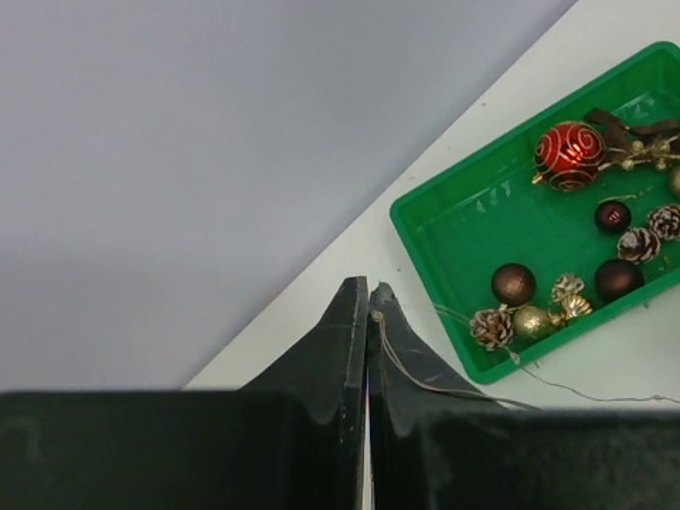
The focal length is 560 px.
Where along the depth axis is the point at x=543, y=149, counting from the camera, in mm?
The camera is 603 millimetres from the point at x=543, y=149.
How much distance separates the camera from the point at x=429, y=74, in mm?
The point at x=429, y=74 sits about 682 millimetres away.
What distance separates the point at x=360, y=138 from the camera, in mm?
It's 687 millimetres away.
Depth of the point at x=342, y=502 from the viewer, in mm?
Roughly 62 millimetres.
